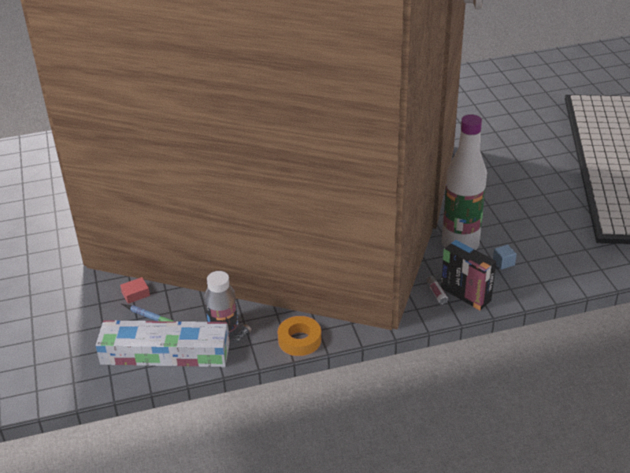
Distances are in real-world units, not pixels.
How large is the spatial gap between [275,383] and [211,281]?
3.041 feet

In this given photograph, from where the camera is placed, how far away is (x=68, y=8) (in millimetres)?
1216

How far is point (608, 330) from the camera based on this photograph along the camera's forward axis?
2.321m

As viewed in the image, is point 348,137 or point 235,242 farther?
point 235,242

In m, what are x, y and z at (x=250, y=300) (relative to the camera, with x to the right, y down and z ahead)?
(-0.098, 0.097, 1.450)

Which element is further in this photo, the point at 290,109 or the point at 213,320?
the point at 213,320

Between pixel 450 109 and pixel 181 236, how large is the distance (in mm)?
480

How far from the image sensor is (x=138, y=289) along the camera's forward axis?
1.451 meters

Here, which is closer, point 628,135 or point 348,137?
point 348,137

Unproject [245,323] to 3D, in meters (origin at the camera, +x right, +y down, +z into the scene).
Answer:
(-0.102, 0.128, 1.414)

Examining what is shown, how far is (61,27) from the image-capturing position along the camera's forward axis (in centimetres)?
123.9

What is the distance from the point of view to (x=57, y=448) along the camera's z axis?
2.088 metres

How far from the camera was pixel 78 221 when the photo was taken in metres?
1.458

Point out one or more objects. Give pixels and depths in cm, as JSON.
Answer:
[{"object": "box", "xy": [163, 343], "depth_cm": 133.2}]

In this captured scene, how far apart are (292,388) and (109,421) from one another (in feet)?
1.362

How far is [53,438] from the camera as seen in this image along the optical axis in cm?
211.0

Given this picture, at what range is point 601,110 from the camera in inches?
70.95

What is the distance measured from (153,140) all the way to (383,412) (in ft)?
3.450
